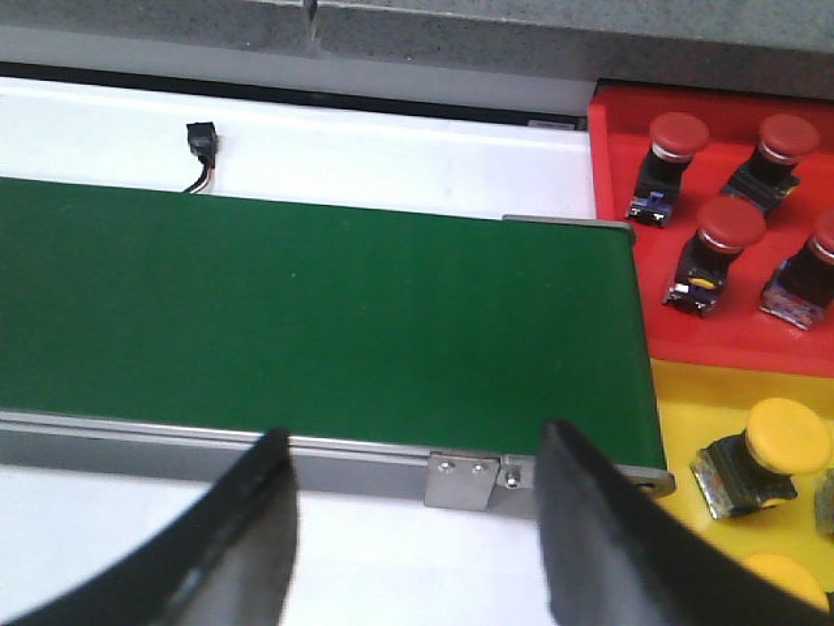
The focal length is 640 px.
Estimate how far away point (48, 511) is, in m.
0.343
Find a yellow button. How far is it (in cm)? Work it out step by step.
Pixel: (789, 440)
Endpoints: (789, 401), (789, 474)
Size in the image = 474 - 401 = 73 px
Real size ≈ 3.4 cm
Distance from the camera = focal length × real size / size in the image = 640 × 3.4 / 73 = 29.8 cm
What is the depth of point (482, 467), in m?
0.298
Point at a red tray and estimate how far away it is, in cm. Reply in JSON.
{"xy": [739, 335], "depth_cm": 41.6}
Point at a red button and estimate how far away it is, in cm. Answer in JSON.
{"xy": [731, 221], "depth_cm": 37.4}
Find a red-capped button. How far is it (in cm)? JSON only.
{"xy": [679, 133], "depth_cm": 41.7}
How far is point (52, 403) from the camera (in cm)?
30.2
